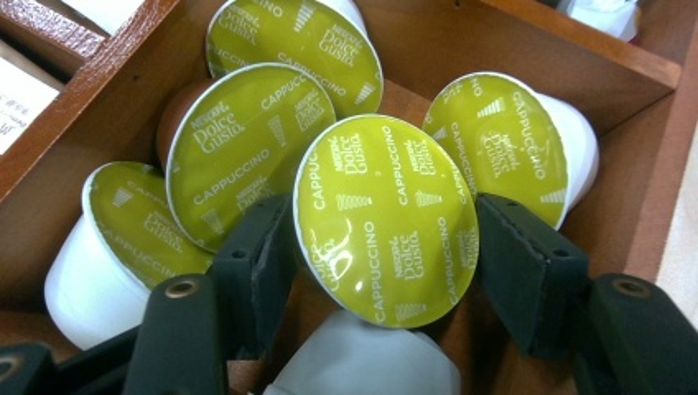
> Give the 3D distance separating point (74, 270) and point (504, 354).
The distance is about 11.5 cm.
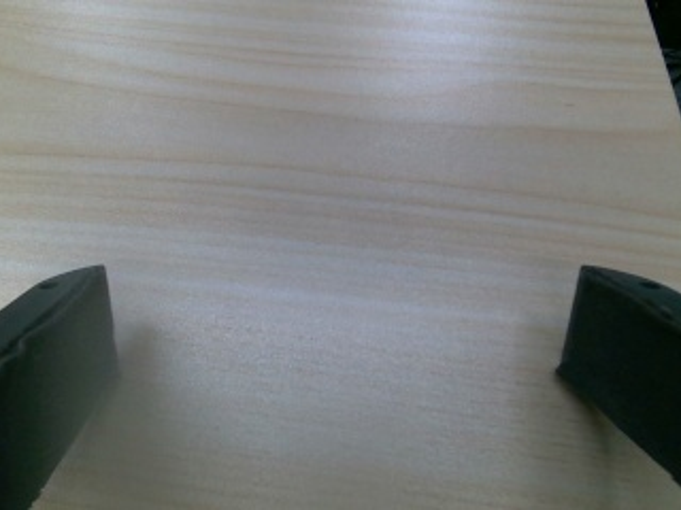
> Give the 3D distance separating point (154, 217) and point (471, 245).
The distance is about 7.0 cm.
